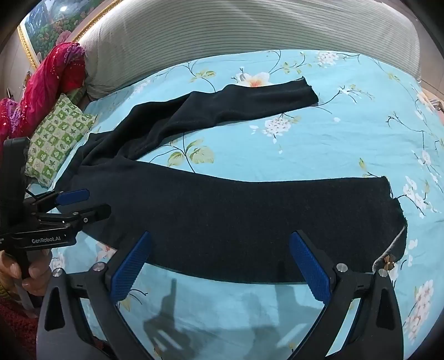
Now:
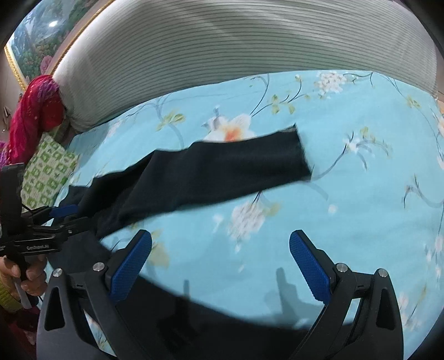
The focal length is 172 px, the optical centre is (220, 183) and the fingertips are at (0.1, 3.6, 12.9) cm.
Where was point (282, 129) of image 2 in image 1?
[294, 80]
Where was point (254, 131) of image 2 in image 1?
[272, 82]
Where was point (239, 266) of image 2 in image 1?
[278, 151]
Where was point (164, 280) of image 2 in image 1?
[209, 174]
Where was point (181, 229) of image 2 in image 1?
[223, 135]
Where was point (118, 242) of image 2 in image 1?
[155, 157]
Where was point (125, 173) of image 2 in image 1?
[165, 104]
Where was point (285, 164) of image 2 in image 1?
[301, 95]
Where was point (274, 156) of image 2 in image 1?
[291, 91]
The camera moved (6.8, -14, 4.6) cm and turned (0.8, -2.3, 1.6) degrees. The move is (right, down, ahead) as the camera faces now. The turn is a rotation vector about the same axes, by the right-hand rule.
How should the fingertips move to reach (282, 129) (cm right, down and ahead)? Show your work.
Match in image 1: (294, 80)
Lens distortion: too large to triangulate
Estimated depth ≈ 25.6 cm
Right of the camera ≈ 10.0 cm
Down from the camera ≈ -8.7 cm
From the fingertips = (right, down, depth) - fingertips = (10.0, -8.7, 25.6) - (0.1, 3.6, 12.9) = (9.9, -12.3, 12.7) cm
Between the fingers? no
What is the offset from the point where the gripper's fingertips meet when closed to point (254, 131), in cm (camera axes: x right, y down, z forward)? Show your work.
Match in image 1: (272, 82)
Lens distortion: too large to triangulate
Estimated depth ≈ 27.7 cm
Right of the camera ≈ 5.9 cm
Down from the camera ≈ -8.9 cm
From the fingertips = (right, down, depth) - fingertips = (5.9, -8.9, 27.7) - (0.1, 3.6, 12.9) = (5.8, -12.5, 14.8) cm
Between the fingers? no
